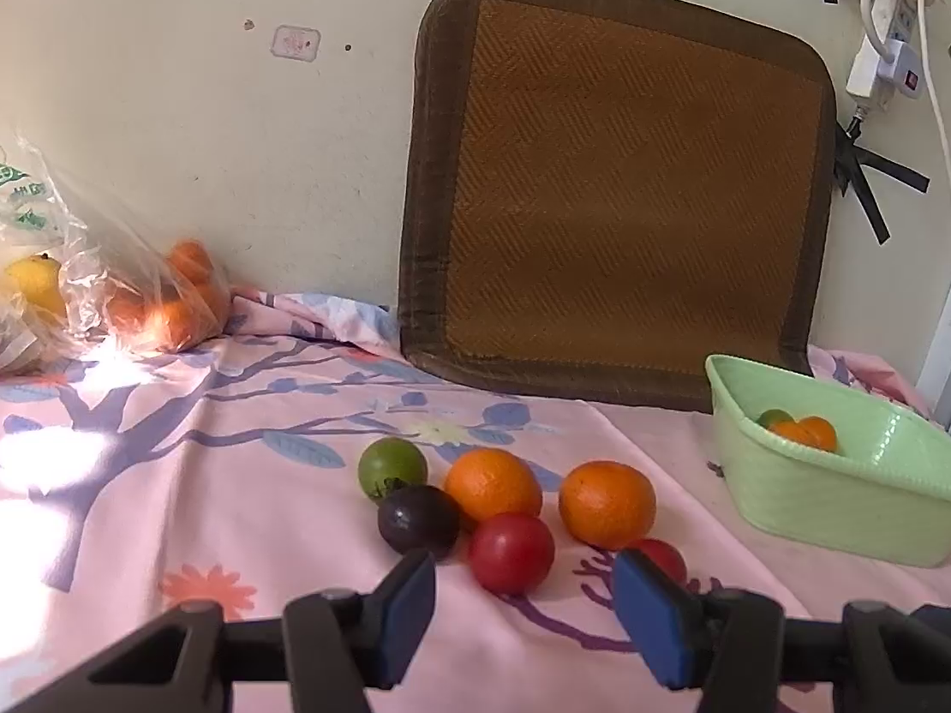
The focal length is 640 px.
estimated width of the red tomato at (511,551)	2.9 cm
distance from camera to the dark purple fruit at (416,516)	21.6 cm
more remote of the green basket at (902,493) and the pink floral sheet at (16,524)	the green basket
nearest to cam (the red tomato at (511,551)|the green fruit at (388,466))	the red tomato
direct distance the red tomato at (511,551)–the pink floral sheet at (16,524)	18.2 cm
